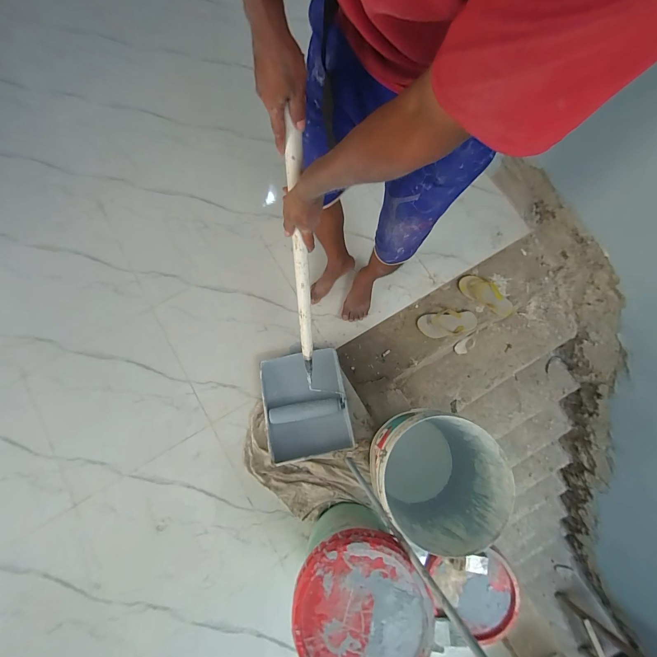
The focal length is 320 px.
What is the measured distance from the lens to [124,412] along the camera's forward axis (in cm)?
113.8

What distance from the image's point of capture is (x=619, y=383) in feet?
4.22

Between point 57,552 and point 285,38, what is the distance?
1.47 m

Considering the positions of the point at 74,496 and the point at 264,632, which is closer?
the point at 264,632

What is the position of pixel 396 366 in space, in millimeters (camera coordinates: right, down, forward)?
(261, 145, 1228)

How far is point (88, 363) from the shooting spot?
3.870ft

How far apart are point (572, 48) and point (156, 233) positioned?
4.546ft

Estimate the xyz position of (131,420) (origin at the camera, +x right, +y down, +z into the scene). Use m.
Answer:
(-0.697, 0.325, 1.131)

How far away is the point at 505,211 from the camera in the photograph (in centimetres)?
132.3

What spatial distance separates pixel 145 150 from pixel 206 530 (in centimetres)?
161.0

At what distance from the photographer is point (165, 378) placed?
3.813 ft

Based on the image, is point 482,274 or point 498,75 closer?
point 498,75

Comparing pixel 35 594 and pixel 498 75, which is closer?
pixel 498 75

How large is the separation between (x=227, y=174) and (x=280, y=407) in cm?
125.4

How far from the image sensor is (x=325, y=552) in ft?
2.36

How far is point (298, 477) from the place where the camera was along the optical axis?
107.3 cm

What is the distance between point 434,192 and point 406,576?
2.664ft

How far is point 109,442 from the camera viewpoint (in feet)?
3.62

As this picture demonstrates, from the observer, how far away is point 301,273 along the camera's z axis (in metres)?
0.70

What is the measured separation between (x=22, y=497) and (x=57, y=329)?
0.57 meters

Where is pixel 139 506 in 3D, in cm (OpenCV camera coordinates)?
(-62.7, 59.1, 105.8)

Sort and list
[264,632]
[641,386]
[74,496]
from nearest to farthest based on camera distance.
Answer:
[264,632], [74,496], [641,386]

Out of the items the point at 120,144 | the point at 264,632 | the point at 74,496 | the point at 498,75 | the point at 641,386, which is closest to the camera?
the point at 498,75
